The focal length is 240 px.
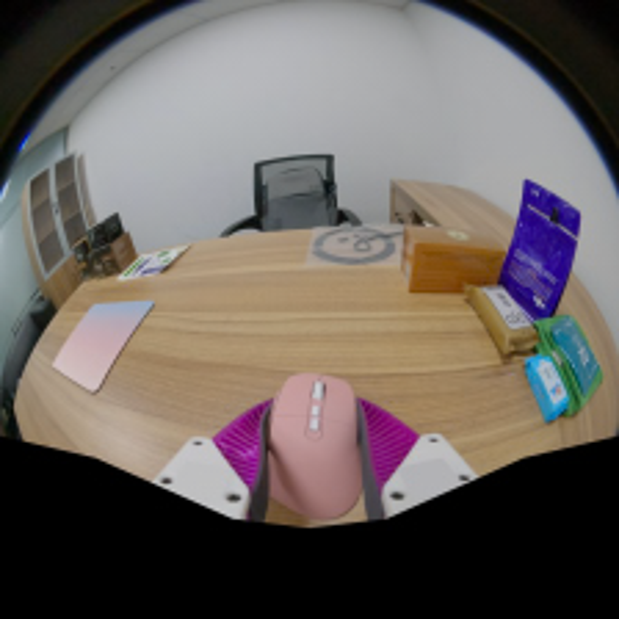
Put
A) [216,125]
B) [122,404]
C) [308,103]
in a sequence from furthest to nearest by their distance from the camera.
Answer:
[216,125] > [308,103] > [122,404]

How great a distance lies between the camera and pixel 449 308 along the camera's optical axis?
28.3 cm

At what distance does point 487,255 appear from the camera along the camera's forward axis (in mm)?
261

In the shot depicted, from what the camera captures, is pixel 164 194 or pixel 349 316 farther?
pixel 164 194

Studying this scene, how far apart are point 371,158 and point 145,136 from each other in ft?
5.910

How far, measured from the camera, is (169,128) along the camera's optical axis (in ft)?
3.854

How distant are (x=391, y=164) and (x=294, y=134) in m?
0.651

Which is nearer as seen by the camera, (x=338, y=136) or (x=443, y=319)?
(x=443, y=319)

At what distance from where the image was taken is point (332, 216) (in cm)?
102.1

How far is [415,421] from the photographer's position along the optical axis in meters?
0.177

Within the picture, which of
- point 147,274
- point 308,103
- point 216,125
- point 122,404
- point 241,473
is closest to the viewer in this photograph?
point 241,473

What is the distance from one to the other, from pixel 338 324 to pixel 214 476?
22.9 cm

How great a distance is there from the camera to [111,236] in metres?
0.475

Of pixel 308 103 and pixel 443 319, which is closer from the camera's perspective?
pixel 443 319

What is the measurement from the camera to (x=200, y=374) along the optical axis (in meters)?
0.241

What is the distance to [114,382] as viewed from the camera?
23.2 centimetres

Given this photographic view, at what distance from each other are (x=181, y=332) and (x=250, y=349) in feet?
0.383

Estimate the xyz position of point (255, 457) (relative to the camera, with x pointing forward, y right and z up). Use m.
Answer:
(0.088, -0.023, -0.064)

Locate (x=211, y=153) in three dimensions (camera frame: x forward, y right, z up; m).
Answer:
(1.337, -0.695, 1.101)

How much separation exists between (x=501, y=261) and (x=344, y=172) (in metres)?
1.381

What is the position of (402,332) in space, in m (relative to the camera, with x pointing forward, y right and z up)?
(0.260, 0.104, -0.027)

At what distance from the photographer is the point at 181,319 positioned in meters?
0.325

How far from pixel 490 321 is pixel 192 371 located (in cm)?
35.2
